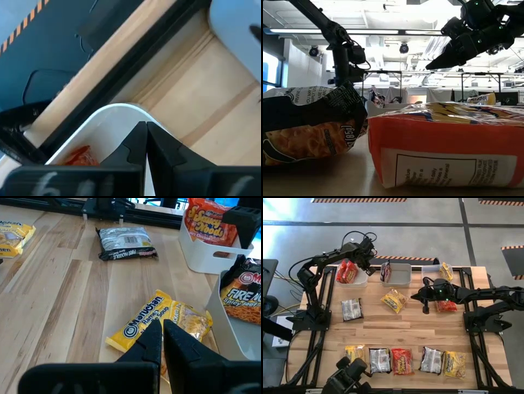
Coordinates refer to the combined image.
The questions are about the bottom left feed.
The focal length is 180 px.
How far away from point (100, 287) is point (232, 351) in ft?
0.83

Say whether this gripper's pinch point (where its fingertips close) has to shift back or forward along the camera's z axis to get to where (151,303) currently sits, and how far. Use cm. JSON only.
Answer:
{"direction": "forward", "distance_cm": 19.4}

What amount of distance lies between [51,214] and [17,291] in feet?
1.07

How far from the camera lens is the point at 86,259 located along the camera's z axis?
411 mm

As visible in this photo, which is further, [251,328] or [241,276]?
[251,328]

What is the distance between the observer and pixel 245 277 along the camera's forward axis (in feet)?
0.89

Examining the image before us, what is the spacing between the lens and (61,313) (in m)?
0.30

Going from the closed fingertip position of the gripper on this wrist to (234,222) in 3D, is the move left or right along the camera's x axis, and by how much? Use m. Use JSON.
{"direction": "right", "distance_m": 0.153}

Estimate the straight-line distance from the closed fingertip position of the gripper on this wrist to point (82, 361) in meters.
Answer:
0.18

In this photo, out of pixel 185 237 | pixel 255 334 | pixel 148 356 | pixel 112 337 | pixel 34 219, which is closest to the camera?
pixel 148 356

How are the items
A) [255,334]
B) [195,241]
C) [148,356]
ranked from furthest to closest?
[195,241]
[255,334]
[148,356]

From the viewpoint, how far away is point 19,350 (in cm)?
25.4

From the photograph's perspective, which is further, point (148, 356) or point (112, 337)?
point (112, 337)

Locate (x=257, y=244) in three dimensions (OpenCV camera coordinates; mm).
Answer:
(2021, -825, 2597)

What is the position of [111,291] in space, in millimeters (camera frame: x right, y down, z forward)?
(-36, -8, 348)

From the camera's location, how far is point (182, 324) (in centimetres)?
26.1

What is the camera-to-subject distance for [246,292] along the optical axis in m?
0.28

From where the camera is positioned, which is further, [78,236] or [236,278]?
[78,236]

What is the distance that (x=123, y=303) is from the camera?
33.2 cm

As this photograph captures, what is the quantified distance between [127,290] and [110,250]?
0.11 meters

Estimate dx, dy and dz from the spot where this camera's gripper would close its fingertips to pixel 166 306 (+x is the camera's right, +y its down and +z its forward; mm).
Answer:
(41, -1, 186)

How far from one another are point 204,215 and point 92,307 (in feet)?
1.16

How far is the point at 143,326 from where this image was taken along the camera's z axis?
0.26 metres

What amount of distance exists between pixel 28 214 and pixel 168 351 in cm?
59.6

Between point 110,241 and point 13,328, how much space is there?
26.3 centimetres

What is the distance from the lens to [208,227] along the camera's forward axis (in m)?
0.43

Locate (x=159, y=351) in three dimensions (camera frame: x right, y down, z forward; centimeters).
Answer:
(1.1, 2.1, 6.6)
